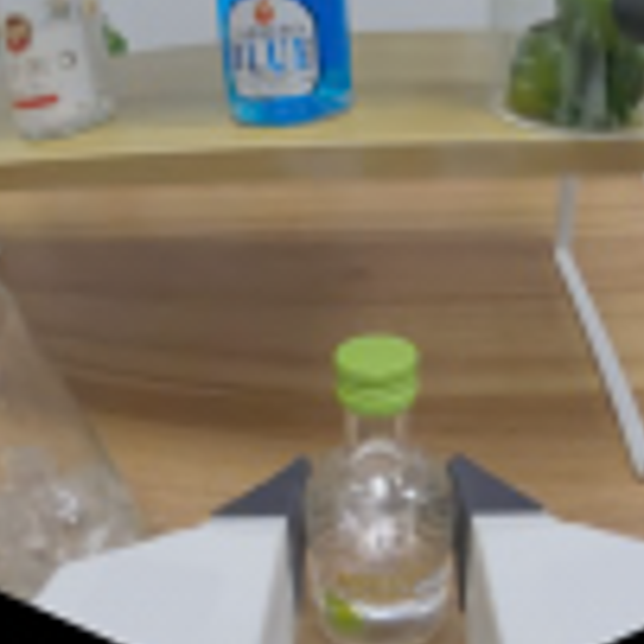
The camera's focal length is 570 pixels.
For the log: distance between the table located at [290, 315] and the shelf located at [258, 143]? Roughly is fine. Tell me briefly.
=> 0.21 metres
How far does the shelf located at [258, 143] lie from the point of view of this shot? Roughly is fine. Answer in a sentence.
=> Its depth is about 0.14 metres.
What distance separates pixel [475, 9] from pixel [526, 149]? Roughly is fine. Tell me briefly.
=> Around 1.86 metres, point to point.
Compared with pixel [526, 149], is the table located at [290, 315] farther from the camera?
=> yes
Find the distance between pixel [54, 481] and the camera. Roughly is fine. Tell me briefly.
=> Depth: 0.13 metres.
From the camera, how far is pixel [226, 41]? Roughly is fine. Tell me briefly.
=> Maybe 0.14 metres.
what is distance of pixel [168, 270] to the camera
Roughly is fine. Tell me briefly.
=> Maybe 0.40 metres.
